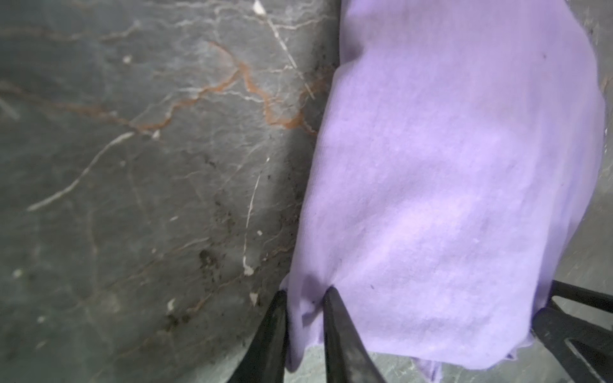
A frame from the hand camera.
Operator: Find the depth of the spot at (80, 105).
Robot: The distance between the lens and the spot at (80, 105) is 63 mm.
Operator: Find the depth of the spot at (268, 71).
Robot: The distance between the lens and the spot at (268, 71) is 84 mm.
Operator: Find the depth of the spot at (204, 23).
Robot: The distance between the lens and the spot at (204, 23) is 74 mm.
Operator: Find the depth of the spot at (280, 152).
Robot: The distance between the lens and the spot at (280, 152) is 89 mm.
Operator: Find the depth of the spot at (104, 102).
Robot: The distance between the lens and the spot at (104, 102) is 65 mm.
Operator: Find the depth of the spot at (302, 349).
Robot: The distance between the lens and the spot at (302, 349) is 83 mm.
Operator: Tell me how far into the scene the spot at (265, 255) sits, measured from the camera.
Robot: Judging by eye, the spot at (265, 255) is 92 mm from the camera.
